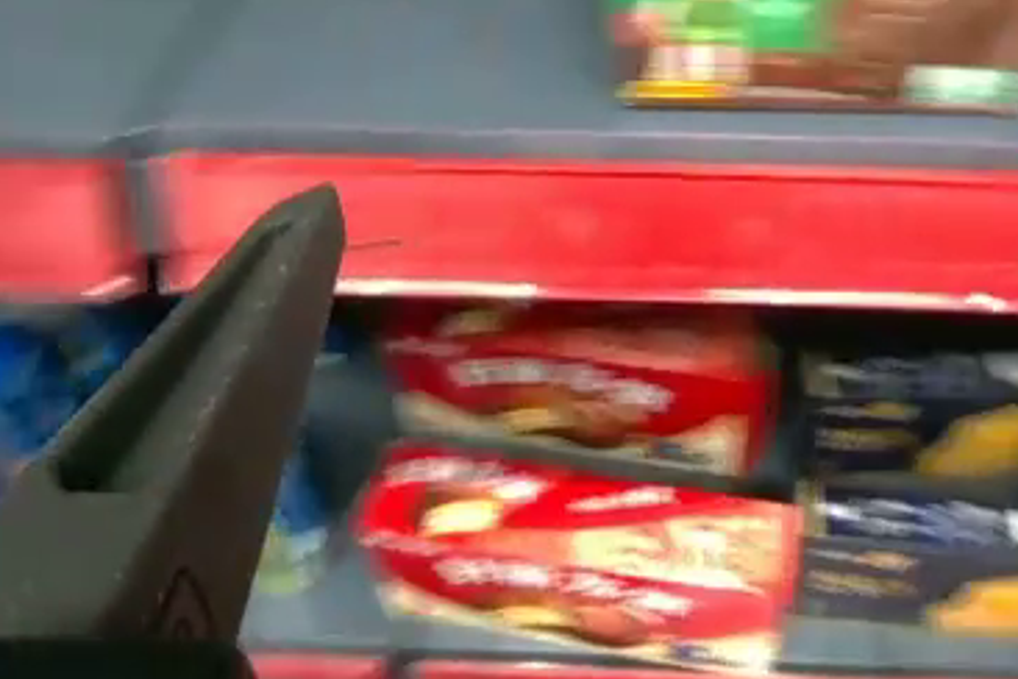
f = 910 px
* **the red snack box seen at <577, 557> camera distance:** 48.0 centimetres
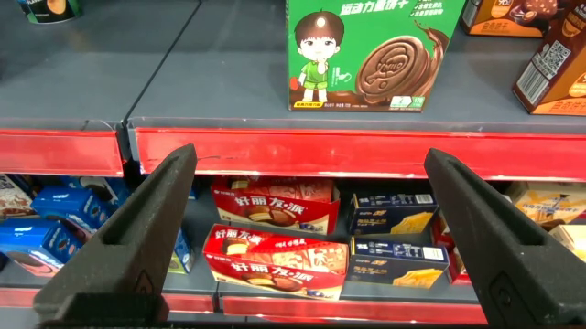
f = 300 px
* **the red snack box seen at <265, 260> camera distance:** 47.7 centimetres
